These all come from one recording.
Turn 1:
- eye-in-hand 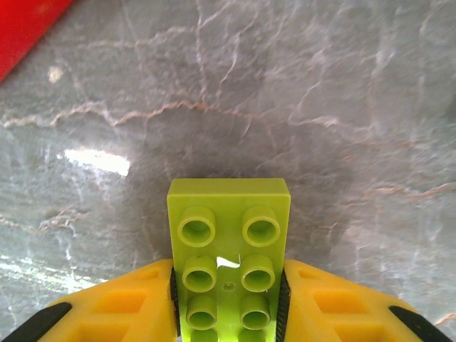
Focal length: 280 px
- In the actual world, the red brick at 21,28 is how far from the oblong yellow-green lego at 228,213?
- Approximately 6.5 cm.
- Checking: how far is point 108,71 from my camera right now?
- Somewhere near 7.4 cm.
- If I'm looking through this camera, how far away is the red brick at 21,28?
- Looks like 6.2 cm.
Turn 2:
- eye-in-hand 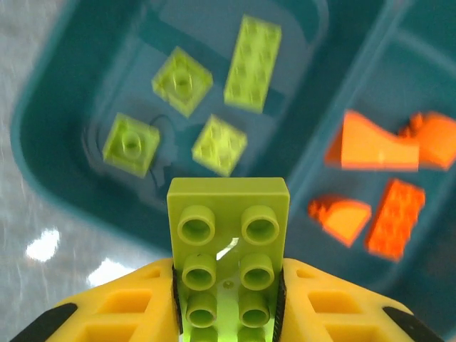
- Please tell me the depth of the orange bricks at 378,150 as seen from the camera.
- The depth is 21.2 cm.
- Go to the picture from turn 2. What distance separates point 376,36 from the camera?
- It's about 17.0 cm away.
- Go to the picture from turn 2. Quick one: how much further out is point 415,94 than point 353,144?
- It's 3.4 cm deeper.
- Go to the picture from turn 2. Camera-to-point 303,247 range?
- About 24.8 cm from the camera.
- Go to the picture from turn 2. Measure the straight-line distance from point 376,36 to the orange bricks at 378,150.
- ~8.3 cm
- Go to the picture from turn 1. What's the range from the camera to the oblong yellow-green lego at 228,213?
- It's roughly 7.5 cm from the lens.
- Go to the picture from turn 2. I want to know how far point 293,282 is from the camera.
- Roughly 7.3 cm from the viewpoint.
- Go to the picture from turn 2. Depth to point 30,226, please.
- About 22.5 cm from the camera.
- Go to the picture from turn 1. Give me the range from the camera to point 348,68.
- It's about 7.6 cm away.
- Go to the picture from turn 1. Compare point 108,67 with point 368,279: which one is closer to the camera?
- Point 108,67, it seems.
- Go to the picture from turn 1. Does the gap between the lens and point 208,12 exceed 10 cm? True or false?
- False.
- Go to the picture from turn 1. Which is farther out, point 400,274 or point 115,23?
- Point 400,274 lies farther out.
